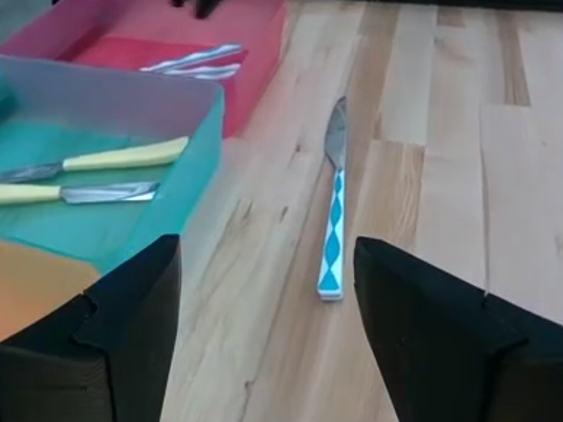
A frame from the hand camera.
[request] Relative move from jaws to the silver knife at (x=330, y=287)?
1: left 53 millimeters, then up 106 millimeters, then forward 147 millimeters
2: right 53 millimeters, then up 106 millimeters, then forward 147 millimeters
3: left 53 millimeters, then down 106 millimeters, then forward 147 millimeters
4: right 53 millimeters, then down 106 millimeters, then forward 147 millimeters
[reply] 4
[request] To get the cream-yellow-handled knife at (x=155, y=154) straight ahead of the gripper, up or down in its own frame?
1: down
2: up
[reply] 1
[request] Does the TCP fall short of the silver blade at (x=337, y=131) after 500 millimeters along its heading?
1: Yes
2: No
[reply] 2
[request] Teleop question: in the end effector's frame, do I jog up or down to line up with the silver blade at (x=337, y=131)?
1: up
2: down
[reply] 2
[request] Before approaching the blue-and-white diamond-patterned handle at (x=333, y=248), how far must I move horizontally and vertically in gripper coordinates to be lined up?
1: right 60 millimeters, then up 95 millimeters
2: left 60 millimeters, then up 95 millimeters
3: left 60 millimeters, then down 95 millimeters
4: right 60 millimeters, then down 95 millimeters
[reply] 4
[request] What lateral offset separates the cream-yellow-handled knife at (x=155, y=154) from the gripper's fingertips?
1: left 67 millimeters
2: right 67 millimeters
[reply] 1
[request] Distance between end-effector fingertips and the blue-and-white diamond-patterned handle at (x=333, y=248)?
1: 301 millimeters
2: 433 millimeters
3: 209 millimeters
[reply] 3
